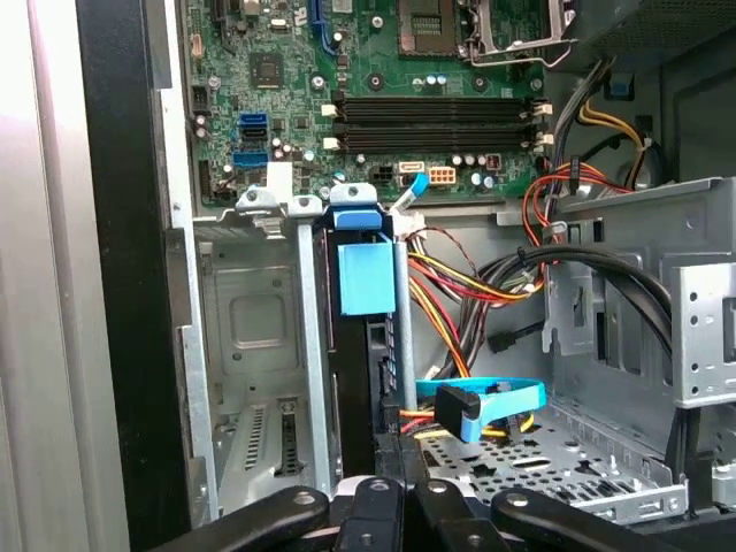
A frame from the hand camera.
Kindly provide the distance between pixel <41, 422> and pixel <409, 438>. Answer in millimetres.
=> 267
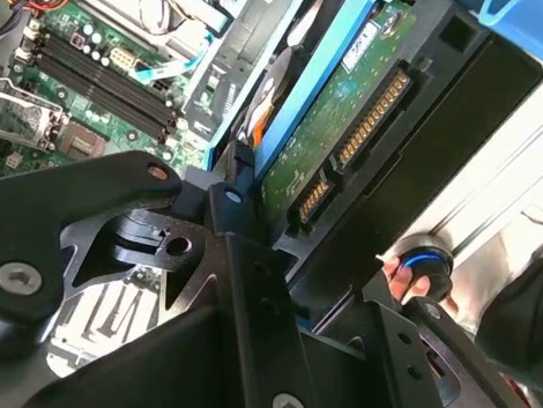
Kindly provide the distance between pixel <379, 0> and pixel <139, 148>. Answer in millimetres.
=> 376
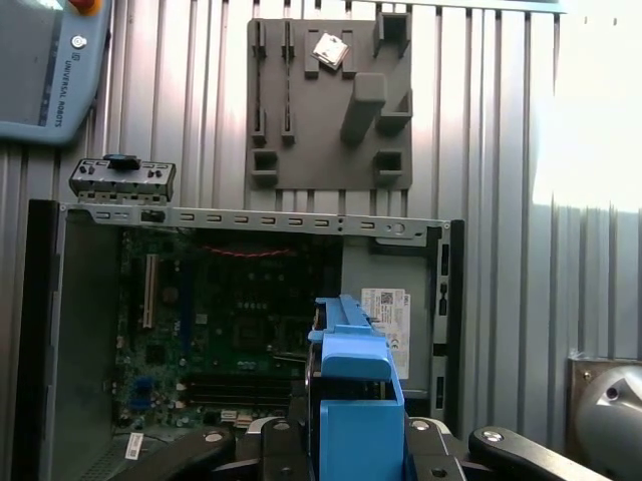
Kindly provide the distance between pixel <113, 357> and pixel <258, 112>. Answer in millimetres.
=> 337
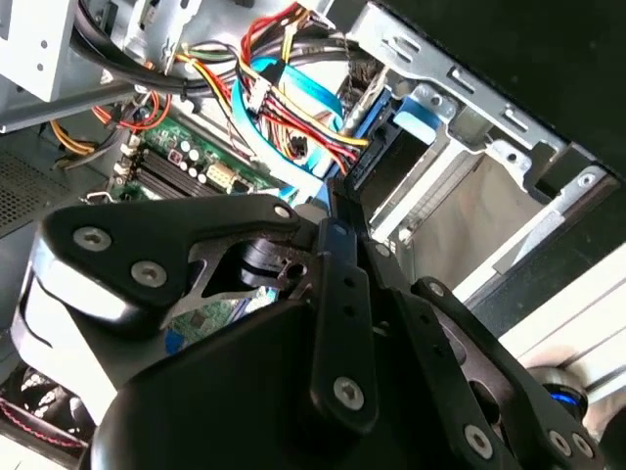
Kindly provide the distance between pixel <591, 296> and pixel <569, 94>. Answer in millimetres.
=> 291
